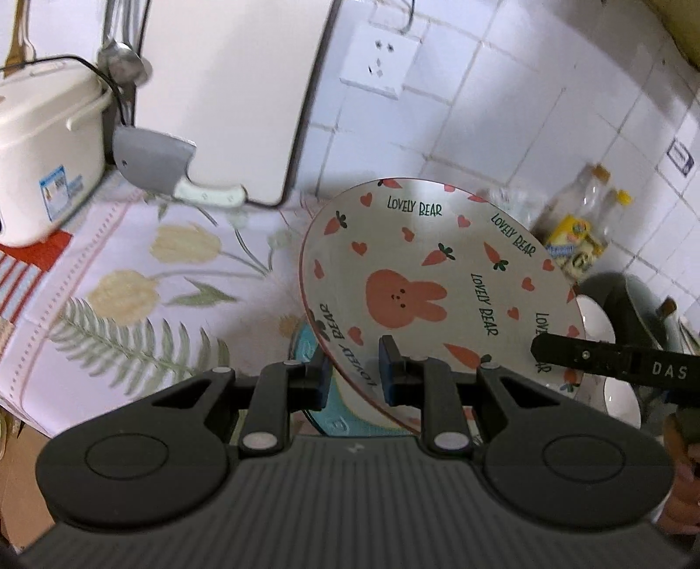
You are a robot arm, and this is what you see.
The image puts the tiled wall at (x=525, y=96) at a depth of 39.8 cm.
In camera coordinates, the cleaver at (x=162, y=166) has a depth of 42.4 cm.
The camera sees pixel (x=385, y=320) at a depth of 18.0 cm.
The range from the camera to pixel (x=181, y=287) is 34.8 cm.
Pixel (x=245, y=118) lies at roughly 40.4 cm from the camera.
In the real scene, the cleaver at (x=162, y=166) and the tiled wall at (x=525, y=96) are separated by 56.2 cm, point to point.
